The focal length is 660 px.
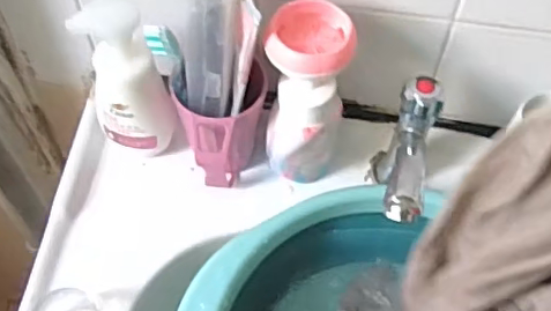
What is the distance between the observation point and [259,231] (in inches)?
20.86

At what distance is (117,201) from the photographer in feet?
1.97

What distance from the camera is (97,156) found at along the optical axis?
0.60 metres

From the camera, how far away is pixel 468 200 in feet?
1.12

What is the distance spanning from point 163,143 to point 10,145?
20.0cm

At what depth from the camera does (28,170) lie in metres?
0.72

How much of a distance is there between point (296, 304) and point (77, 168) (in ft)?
0.76

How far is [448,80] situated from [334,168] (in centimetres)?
13.0

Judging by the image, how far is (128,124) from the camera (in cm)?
55.9

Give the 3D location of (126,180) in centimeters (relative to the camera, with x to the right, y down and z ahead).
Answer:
(-13.8, 2.4, 60.9)

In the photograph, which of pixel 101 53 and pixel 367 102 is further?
pixel 367 102

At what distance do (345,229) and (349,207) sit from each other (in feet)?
0.16

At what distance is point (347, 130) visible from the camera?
0.62 meters

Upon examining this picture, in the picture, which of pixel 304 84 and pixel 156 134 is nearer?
pixel 304 84

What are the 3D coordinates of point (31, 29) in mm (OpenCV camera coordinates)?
(-223, -115, 612)

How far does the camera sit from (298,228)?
54.4cm

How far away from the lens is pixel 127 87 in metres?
0.53

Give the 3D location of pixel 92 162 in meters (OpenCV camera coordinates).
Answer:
(-0.166, 0.007, 0.601)

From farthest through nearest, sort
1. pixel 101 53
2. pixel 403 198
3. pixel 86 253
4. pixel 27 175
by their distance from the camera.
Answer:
pixel 27 175 → pixel 86 253 → pixel 101 53 → pixel 403 198

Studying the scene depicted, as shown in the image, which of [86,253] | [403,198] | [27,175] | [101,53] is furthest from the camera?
[27,175]

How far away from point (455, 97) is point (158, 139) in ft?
0.87

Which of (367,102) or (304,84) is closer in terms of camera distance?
(304,84)
